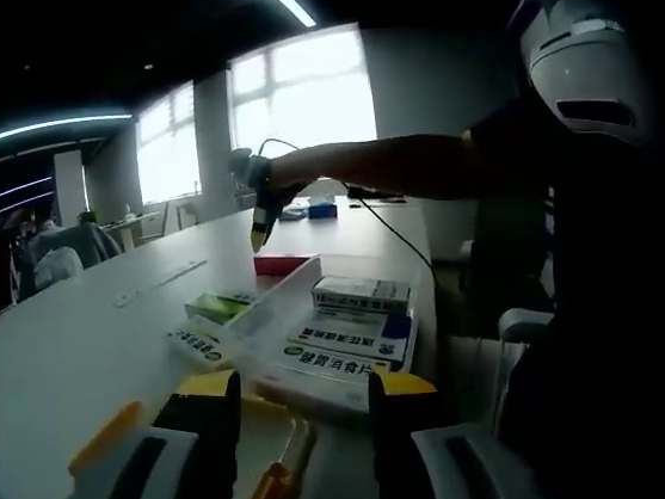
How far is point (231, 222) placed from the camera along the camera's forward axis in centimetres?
122.6

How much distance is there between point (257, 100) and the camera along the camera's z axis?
248.5 cm

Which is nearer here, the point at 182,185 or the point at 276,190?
the point at 276,190

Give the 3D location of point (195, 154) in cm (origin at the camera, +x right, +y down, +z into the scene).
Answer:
(-183.9, -131.5, 289.2)

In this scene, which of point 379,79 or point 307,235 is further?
point 379,79

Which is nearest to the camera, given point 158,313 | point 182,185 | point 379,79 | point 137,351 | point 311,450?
point 311,450

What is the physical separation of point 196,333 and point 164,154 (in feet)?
13.269

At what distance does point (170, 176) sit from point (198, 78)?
1.556 m

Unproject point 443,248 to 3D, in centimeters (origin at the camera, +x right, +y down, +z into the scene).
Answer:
(108.5, -1.0, 229.3)

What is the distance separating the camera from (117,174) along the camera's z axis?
3439 mm

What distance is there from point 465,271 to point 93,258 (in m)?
1.905

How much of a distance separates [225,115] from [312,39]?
1395 mm

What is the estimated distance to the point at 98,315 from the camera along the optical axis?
338mm

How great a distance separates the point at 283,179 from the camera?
43.2 cm

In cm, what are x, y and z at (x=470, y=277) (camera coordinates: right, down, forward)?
(72.2, 13.9, 116.3)

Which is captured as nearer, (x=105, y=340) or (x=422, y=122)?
(x=105, y=340)

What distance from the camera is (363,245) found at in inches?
26.76

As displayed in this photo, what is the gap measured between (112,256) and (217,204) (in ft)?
3.026

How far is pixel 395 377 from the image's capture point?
9.6 centimetres

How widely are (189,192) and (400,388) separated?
12.262 feet

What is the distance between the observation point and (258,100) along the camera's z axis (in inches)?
97.70

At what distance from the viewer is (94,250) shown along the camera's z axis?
0.854 meters

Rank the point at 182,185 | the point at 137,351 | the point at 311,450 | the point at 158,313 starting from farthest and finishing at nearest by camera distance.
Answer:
1. the point at 182,185
2. the point at 158,313
3. the point at 137,351
4. the point at 311,450
